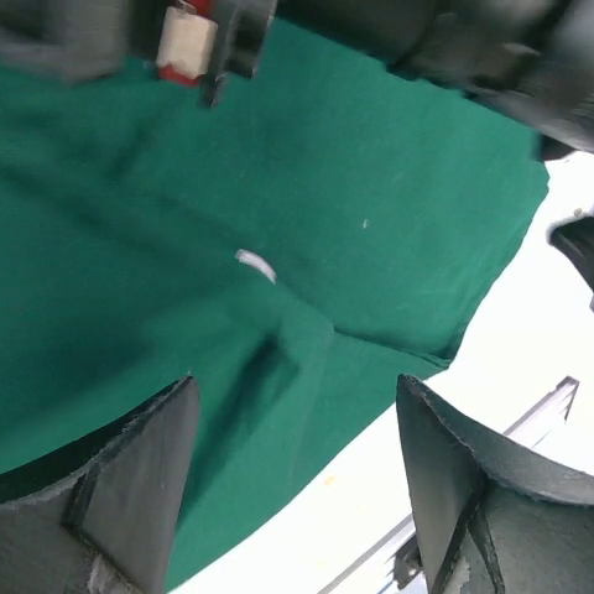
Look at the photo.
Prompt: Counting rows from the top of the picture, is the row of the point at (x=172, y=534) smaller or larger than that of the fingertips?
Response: The row number is larger for the point at (x=172, y=534).

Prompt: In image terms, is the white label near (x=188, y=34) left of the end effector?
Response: yes

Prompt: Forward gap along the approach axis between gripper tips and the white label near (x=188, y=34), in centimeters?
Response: Close to 1.0 centimeters.

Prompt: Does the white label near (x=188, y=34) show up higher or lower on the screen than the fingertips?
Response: In the frame, the white label near (x=188, y=34) appears higher than the fingertips.

